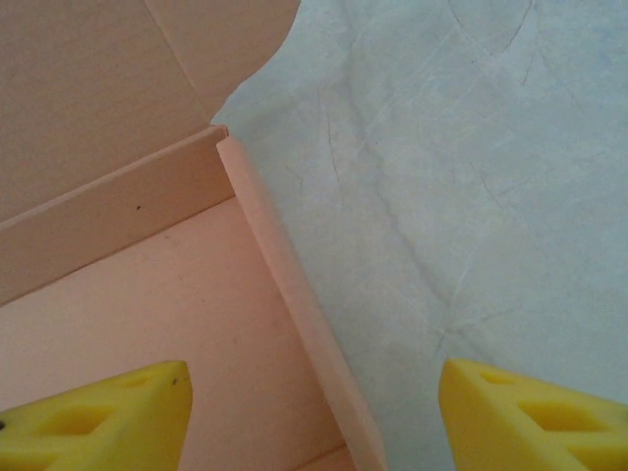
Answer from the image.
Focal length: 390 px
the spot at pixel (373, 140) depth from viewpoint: 156 millimeters
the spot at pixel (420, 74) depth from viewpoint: 161 millimeters
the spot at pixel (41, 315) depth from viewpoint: 149 millimeters
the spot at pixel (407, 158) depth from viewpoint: 153 millimeters
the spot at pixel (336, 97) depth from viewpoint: 161 millimeters
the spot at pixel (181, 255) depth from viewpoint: 150 millimeters
